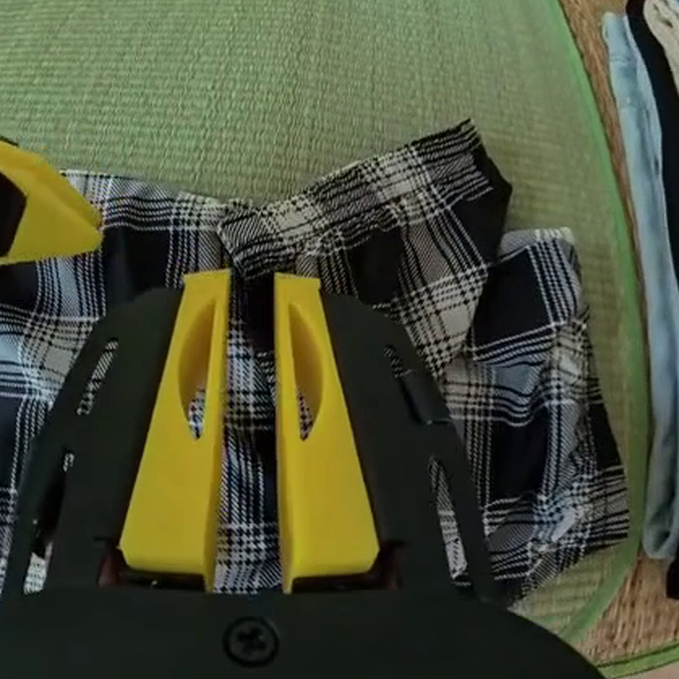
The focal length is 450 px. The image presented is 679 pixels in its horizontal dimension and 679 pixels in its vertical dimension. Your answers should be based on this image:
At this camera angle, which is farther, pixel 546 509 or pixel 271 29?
pixel 271 29

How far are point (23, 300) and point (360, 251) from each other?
163mm

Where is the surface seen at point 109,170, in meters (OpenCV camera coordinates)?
(-0.125, -0.093, 0.217)

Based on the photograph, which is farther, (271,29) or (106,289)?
(271,29)

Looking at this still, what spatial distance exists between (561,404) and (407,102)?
0.193 metres

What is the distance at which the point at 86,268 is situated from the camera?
18.7 centimetres

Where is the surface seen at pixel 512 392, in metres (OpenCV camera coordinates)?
(0.078, 0.024, 0.200)

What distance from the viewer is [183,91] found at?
237 millimetres

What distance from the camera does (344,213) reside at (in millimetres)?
206

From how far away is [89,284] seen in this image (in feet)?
0.614

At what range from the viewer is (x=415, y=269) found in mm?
209

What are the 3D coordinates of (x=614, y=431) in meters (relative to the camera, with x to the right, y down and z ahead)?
(0.152, 0.052, 0.228)

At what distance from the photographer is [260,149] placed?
0.771 feet

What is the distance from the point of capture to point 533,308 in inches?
7.83

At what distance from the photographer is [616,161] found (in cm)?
27.5

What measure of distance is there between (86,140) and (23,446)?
0.579 feet

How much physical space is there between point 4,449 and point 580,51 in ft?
1.554

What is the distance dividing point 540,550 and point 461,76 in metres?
0.279

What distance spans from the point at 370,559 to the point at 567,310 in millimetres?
168

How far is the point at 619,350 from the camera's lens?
239mm
